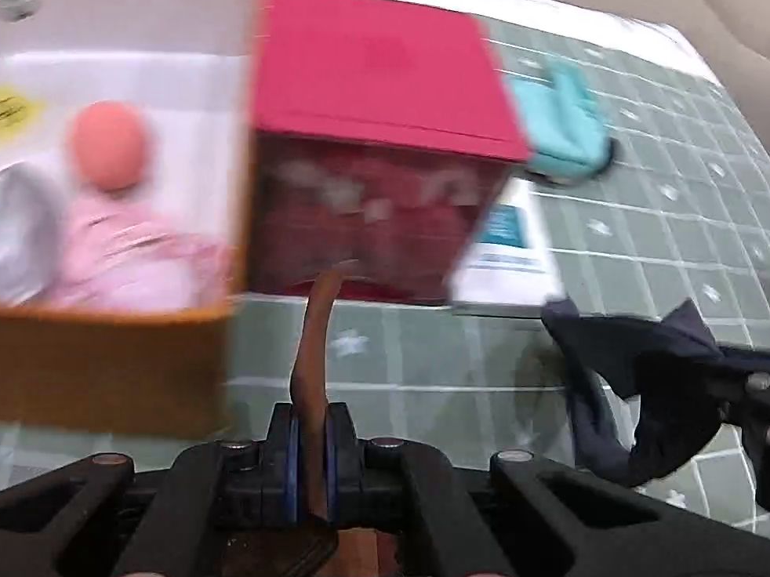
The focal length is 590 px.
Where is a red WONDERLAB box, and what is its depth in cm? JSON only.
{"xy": [386, 125], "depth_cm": 22.0}
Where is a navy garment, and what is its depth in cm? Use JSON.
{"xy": [643, 358], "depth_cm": 18.7}
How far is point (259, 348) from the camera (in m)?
0.288
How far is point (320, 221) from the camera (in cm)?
26.1
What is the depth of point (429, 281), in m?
0.299
